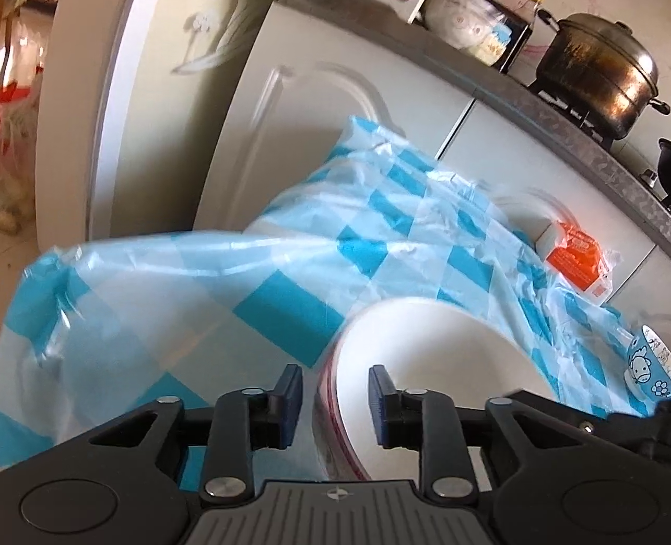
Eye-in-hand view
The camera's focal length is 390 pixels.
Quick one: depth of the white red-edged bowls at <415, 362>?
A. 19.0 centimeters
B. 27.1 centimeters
A.
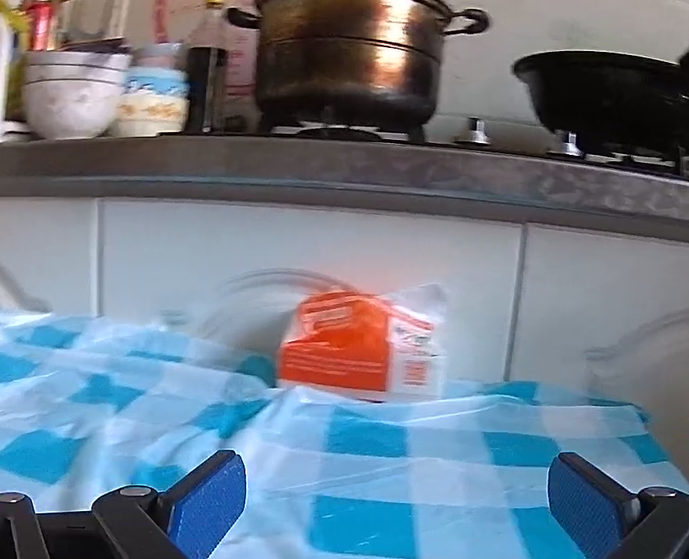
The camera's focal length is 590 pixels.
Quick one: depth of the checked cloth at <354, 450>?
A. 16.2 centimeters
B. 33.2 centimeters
B.
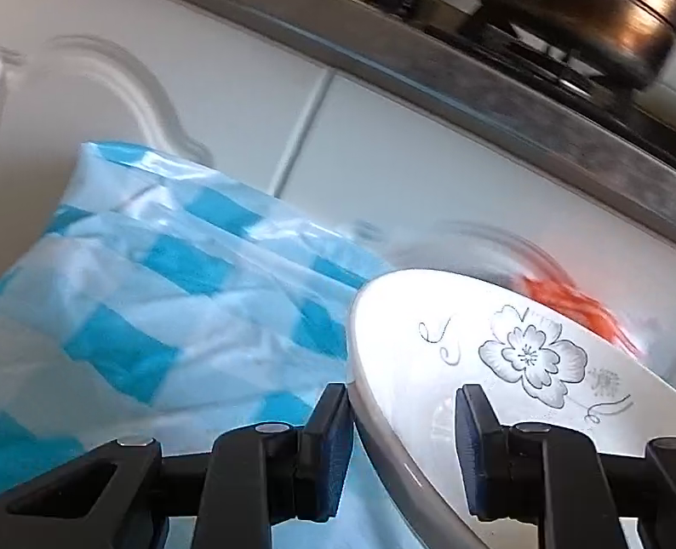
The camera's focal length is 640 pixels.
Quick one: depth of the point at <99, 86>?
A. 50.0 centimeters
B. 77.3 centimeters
A.
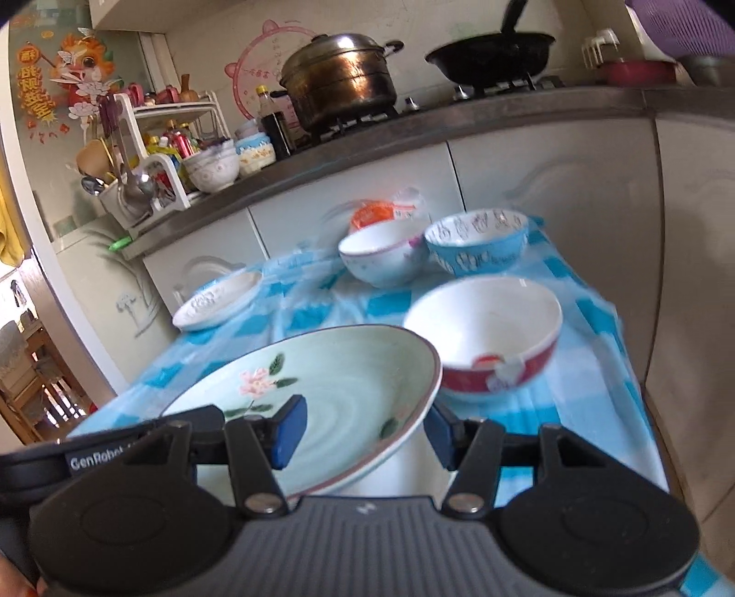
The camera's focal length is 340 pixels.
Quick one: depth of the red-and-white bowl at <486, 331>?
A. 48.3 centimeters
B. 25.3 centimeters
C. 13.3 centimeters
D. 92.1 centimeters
B.
